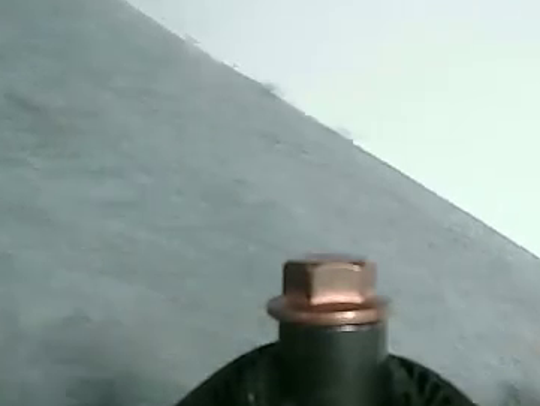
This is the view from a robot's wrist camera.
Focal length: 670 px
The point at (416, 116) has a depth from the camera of 0.44 m.
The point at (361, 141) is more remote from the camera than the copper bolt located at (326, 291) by 0.35 m.
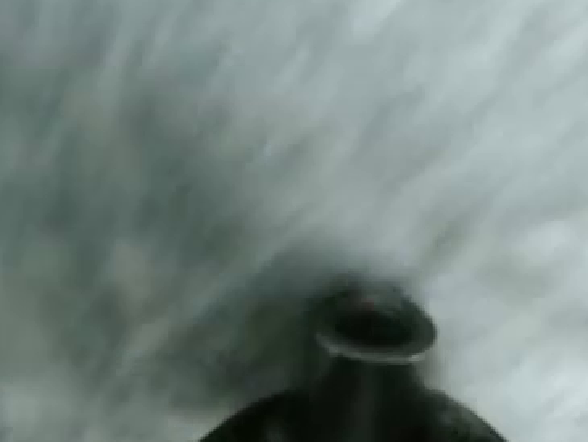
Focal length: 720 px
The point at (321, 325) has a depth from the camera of 0.11 m.
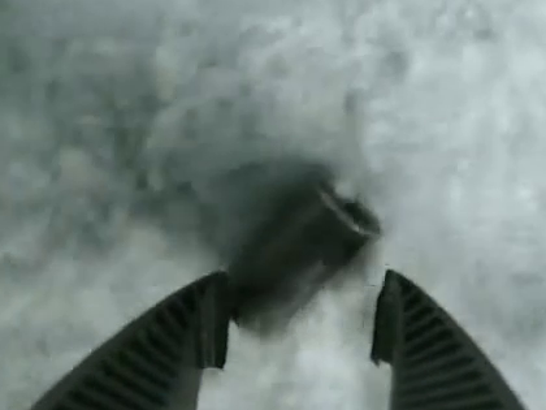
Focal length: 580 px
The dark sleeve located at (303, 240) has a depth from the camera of 0.12 m.
